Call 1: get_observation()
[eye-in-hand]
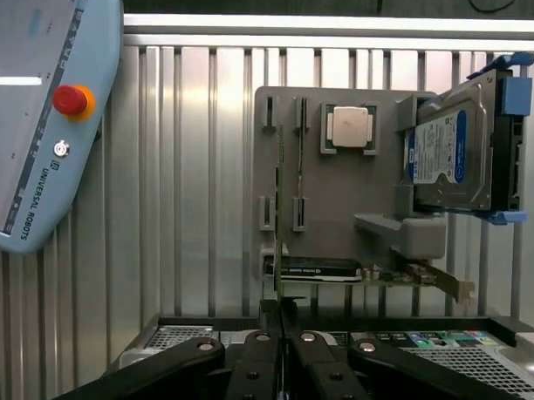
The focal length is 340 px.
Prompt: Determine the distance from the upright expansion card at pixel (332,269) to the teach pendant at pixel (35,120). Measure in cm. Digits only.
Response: 33.7

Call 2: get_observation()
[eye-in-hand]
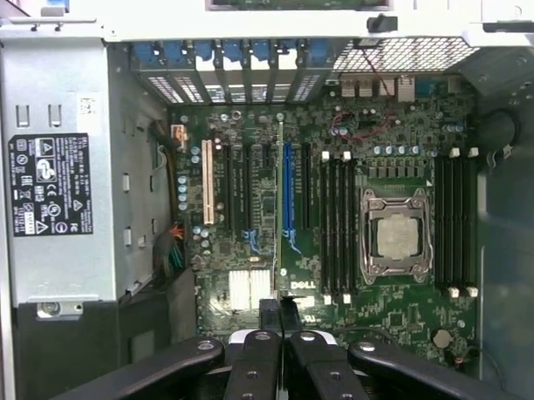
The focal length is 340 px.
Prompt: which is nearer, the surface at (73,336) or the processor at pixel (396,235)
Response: surface at (73,336)

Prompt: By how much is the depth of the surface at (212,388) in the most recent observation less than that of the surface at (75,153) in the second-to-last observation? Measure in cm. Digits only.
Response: 25.5

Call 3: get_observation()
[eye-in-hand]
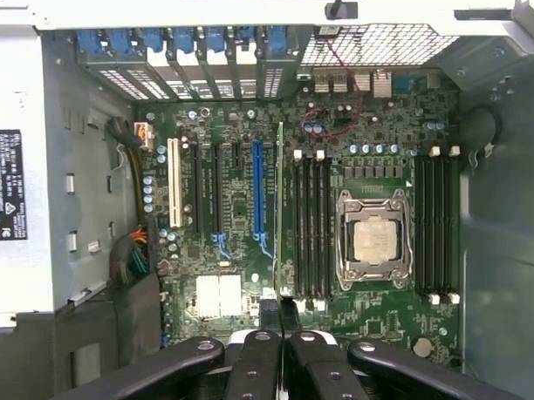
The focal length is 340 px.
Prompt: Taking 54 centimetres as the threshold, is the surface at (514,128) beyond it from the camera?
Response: Nope.

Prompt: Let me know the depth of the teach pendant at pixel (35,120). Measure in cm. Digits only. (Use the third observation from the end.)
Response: 35.1

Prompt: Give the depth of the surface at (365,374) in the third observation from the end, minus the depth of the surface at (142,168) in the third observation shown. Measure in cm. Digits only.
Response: -24.6

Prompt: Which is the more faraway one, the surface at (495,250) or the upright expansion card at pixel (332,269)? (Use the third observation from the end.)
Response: surface at (495,250)

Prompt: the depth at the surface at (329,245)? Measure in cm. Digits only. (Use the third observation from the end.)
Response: 39.0

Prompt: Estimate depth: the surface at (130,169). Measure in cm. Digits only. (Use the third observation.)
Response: 33.2

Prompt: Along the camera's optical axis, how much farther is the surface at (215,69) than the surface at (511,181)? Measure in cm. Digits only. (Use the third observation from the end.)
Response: 14.9

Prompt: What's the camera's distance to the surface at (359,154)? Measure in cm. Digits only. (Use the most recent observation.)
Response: 34.8

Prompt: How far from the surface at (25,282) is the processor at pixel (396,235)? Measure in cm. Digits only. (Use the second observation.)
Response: 32.8

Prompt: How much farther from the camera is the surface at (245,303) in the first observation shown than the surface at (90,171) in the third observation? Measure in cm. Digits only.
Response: 14.6

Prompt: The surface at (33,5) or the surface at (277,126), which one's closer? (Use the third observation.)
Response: surface at (33,5)

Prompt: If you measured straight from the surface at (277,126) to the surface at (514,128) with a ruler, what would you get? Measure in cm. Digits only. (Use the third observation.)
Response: 20.2

